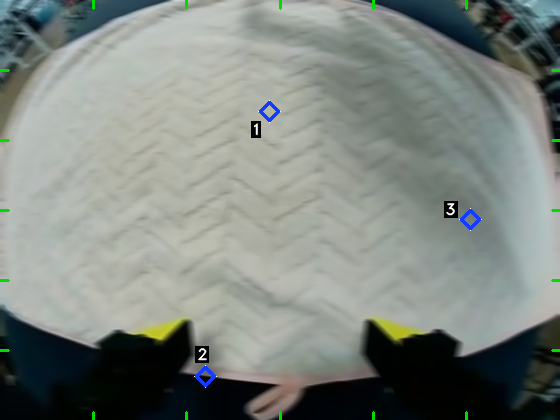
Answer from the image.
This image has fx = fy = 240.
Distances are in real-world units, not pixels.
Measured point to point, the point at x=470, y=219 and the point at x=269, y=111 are 17 centimetres apart.
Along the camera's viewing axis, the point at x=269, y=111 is 14 centimetres out.
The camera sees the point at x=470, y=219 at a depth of 14 centimetres.
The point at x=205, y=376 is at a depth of 11 centimetres.
